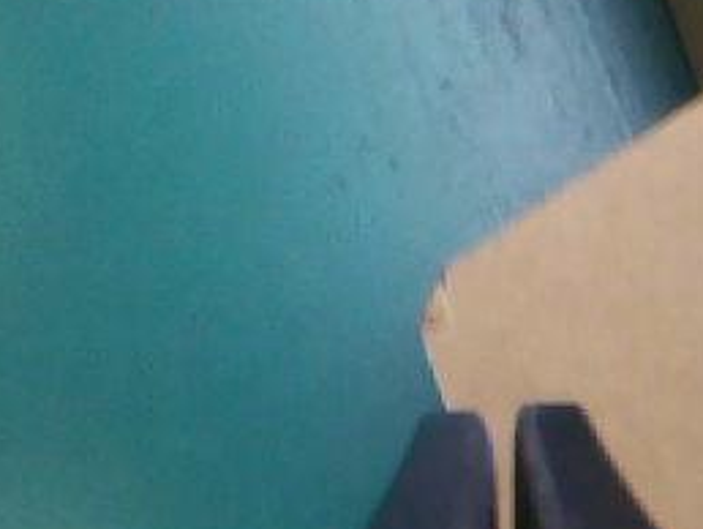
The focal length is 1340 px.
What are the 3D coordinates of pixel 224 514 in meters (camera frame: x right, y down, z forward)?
(-0.033, 0.066, 0.371)

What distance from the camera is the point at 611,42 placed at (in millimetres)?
381

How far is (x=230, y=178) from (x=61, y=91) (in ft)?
0.186

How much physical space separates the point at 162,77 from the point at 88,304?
0.223 feet

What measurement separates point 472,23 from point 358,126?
45mm

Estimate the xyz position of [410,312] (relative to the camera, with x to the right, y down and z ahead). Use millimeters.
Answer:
(16, 13, 375)

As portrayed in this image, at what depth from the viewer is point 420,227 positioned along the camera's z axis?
0.379 m

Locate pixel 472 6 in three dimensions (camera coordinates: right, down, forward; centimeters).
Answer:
(3.5, -7.5, 38.8)

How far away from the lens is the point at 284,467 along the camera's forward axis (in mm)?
372

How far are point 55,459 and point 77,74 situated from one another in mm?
109

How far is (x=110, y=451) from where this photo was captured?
0.378 metres

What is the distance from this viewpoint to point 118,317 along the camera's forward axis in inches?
15.13

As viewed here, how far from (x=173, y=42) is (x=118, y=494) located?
12.8 cm

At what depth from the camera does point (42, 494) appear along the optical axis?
0.378 metres

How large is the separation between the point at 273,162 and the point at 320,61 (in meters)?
0.033

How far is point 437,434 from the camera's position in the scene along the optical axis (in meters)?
0.109

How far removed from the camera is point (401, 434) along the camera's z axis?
369mm

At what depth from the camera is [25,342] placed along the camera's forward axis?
0.386m
